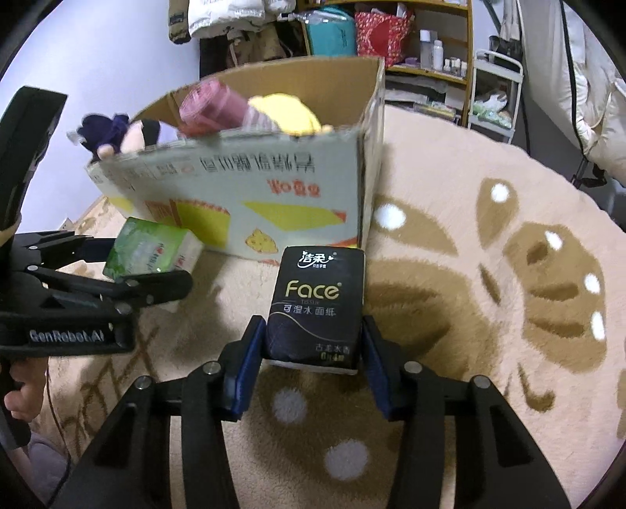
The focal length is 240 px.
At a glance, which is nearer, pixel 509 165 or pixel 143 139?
pixel 143 139

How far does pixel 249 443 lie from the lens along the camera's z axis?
0.110 meters

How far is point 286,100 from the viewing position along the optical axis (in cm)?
17.3

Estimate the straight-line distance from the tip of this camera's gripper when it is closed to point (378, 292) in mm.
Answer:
52

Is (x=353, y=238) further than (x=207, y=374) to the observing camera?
Yes

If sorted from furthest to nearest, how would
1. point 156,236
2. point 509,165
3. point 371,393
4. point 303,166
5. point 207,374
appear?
point 509,165
point 156,236
point 371,393
point 303,166
point 207,374

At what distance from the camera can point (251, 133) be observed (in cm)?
8.0

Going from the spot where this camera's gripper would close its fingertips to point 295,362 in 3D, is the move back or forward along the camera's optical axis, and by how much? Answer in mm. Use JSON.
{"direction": "back", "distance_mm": 26}

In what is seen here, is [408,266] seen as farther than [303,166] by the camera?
Yes

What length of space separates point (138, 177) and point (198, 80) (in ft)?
4.236

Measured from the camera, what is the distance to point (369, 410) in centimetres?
11.5

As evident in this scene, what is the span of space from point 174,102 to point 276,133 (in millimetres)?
245

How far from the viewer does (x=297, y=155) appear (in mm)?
86

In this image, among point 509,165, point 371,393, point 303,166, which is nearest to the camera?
point 303,166

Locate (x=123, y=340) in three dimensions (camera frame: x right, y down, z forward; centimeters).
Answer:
(-8.0, 3.4, 7.4)

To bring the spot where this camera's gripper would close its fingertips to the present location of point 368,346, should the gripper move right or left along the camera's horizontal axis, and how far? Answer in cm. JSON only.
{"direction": "right", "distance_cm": 2.2}

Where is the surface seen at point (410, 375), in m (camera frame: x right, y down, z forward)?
(0.033, 0.038, 0.069)

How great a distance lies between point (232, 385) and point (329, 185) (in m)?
0.084

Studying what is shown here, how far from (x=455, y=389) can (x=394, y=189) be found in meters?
0.183

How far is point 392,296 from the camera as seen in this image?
15.2cm

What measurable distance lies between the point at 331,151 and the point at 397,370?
0.081 m

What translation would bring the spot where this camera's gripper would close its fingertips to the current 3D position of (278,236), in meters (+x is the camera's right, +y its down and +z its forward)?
(-0.021, -0.050, 0.013)

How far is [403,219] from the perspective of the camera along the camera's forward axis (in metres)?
0.186

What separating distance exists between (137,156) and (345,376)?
0.583 feet

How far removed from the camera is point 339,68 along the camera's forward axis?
15.4 cm

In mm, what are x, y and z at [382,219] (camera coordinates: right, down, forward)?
(57, -33, 189)

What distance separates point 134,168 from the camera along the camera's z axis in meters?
0.114
